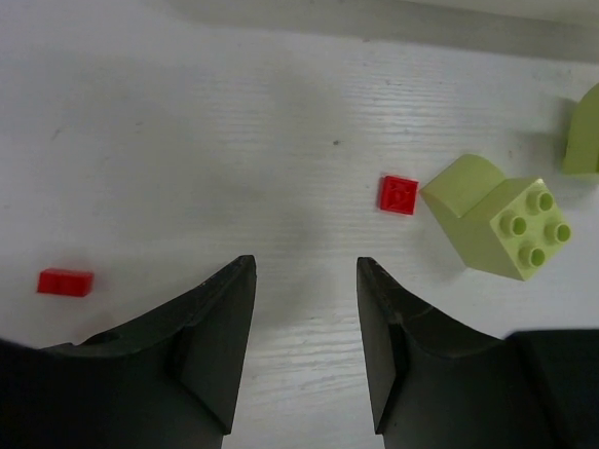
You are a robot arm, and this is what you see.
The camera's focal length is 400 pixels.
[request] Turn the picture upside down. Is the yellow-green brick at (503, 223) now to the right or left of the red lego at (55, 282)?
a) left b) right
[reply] a
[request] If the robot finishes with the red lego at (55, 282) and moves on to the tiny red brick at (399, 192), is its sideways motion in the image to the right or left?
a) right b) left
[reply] a
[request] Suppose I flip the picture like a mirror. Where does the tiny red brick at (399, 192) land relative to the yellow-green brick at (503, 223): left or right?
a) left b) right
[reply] b
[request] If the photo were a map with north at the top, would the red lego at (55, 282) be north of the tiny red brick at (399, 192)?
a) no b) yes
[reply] a
